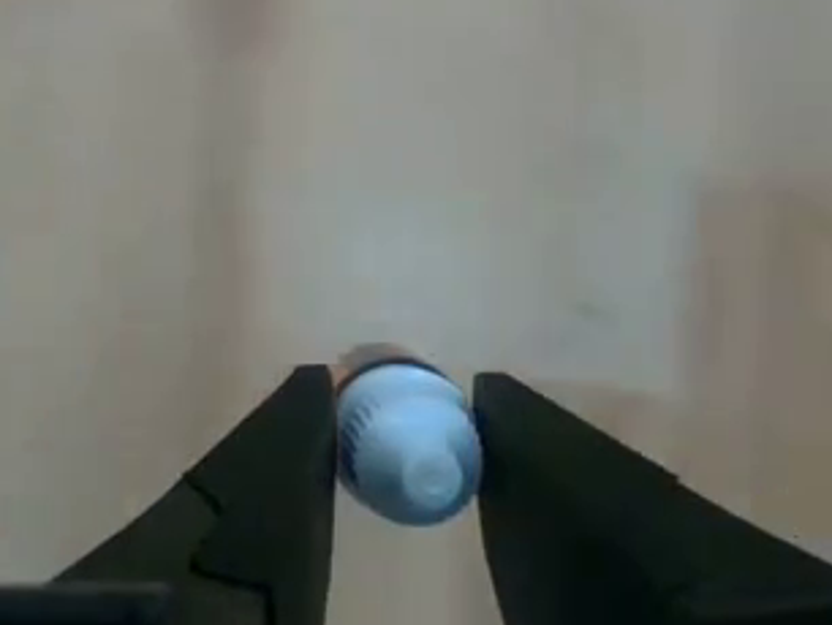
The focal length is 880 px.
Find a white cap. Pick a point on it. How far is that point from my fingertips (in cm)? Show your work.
Where the fingertips would meet: pixel (404, 406), depth: about 11.0 cm
White cap: pixel (409, 438), depth: about 9.6 cm
Forward = object depth - fingertip depth = 9.6 - 11.0 = -1.4 cm
Right of the fingertips: about -0.1 cm
Down from the fingertips: about 0.1 cm
Total distance = sqrt(forward^2 + right^2 + down^2) = sqrt((-1.4)^2 + (-0.1)^2 + 0.1^2) = 1.4 cm
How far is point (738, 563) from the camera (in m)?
0.061
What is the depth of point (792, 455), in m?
0.183
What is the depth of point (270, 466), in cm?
7.8
